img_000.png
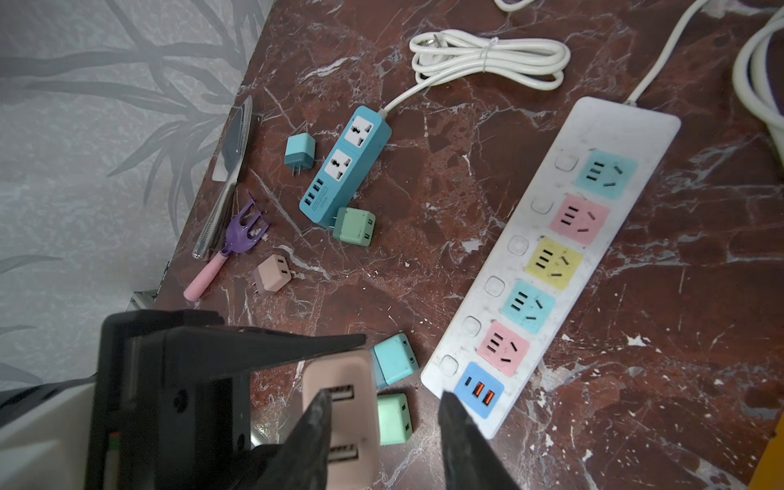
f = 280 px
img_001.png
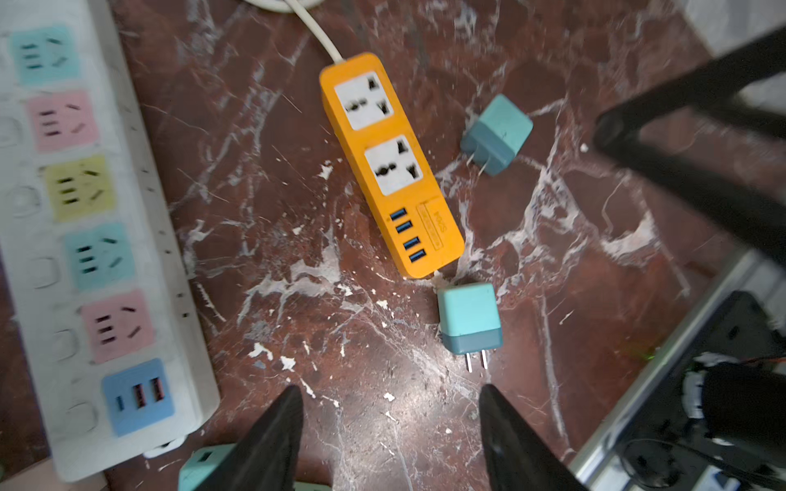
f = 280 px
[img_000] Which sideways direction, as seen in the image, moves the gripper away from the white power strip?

left

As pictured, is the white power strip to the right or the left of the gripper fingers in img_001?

left

